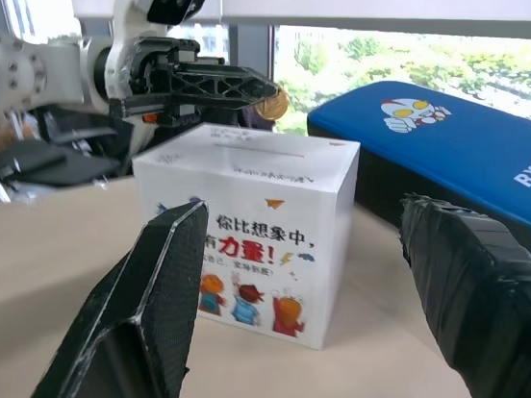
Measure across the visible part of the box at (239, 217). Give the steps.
True size ~ 17.6 cm
Opposite edges: (226, 322), (250, 130)
Size in the image = sqrt((250 - 226)**2 + (322 - 130)**2) = 193 px
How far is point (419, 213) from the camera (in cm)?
9.3
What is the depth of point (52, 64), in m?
0.288
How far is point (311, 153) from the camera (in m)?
0.324
